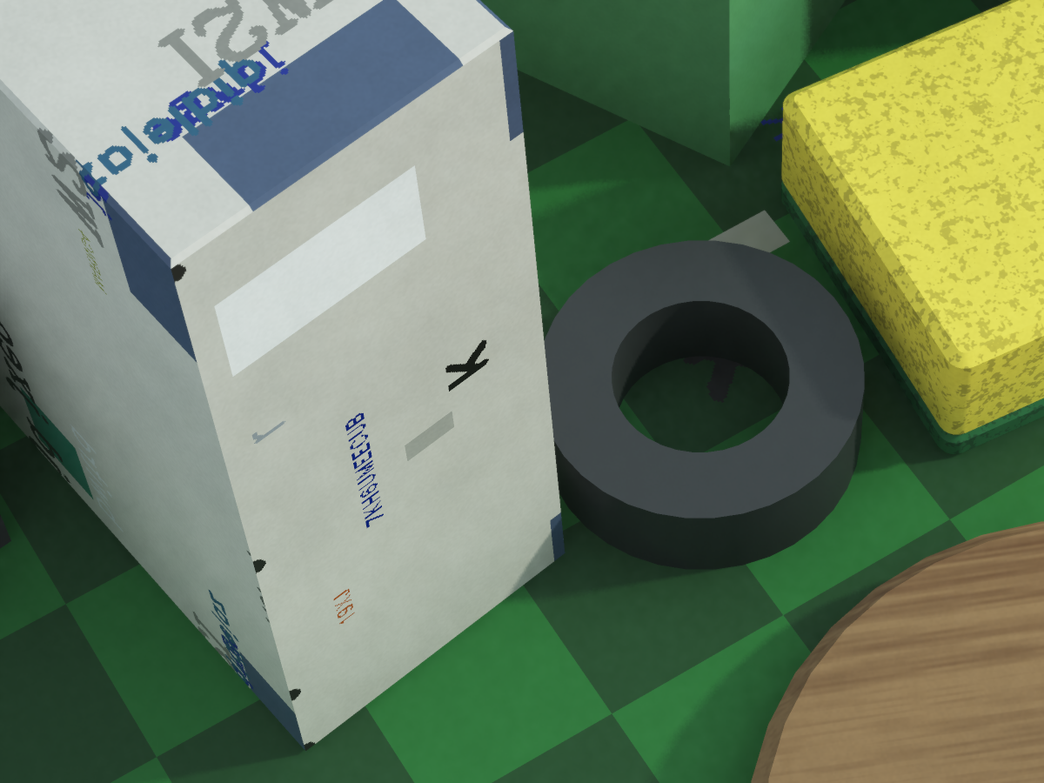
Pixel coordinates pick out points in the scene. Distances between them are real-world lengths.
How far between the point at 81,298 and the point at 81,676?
10.7 cm

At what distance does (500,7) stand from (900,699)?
164 millimetres

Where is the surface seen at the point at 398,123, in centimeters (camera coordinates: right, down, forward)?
(-1.7, -3.7, 42.7)

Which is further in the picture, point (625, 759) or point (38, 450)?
point (38, 450)

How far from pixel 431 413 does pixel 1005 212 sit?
0.125 metres

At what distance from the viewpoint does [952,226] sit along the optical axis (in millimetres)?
554

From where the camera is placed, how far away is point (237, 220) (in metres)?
0.417

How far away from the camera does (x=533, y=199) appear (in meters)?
0.602

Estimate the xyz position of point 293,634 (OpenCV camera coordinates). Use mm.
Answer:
(-38, 40, 510)

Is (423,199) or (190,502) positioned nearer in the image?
(423,199)

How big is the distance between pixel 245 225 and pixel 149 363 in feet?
0.155

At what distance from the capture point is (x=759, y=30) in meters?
0.583

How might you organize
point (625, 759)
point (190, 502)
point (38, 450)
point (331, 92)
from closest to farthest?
point (331, 92)
point (190, 502)
point (625, 759)
point (38, 450)

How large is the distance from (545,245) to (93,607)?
0.112 meters

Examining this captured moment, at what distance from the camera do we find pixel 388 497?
500 mm

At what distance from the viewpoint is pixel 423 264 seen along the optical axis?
0.457m

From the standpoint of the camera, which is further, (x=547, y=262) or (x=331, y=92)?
(x=547, y=262)

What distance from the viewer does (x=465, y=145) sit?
443 mm

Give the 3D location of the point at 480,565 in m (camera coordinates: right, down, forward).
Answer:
(-0.007, 0.030, 0.540)

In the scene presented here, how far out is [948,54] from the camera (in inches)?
22.60

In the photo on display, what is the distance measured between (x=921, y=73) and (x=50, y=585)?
0.185 m

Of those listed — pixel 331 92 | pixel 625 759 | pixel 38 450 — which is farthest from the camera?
pixel 38 450

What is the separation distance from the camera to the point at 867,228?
0.556 meters
